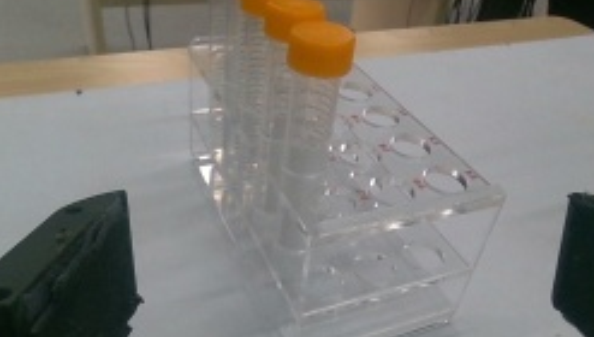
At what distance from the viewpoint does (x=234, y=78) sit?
0.24 metres

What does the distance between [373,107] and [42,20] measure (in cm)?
233.1

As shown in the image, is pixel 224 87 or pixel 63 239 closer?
pixel 63 239

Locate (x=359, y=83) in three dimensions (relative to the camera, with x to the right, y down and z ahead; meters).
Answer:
(0.031, -0.041, 0.260)

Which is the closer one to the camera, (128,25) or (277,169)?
(277,169)

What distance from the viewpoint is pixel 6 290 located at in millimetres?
64

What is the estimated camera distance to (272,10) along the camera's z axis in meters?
0.18

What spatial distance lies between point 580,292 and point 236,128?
15.3cm

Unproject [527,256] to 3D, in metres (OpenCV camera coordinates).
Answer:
(0.122, 0.046, 0.273)

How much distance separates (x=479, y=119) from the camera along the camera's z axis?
1.292 ft

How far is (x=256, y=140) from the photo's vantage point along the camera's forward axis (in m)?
0.21

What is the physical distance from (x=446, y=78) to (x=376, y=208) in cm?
29.7

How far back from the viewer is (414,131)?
22.6cm

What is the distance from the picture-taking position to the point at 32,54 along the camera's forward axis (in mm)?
1953

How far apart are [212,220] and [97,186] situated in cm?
6.9

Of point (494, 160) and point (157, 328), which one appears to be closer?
point (157, 328)

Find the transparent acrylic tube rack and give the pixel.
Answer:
(383,273)

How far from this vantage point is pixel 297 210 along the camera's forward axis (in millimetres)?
175
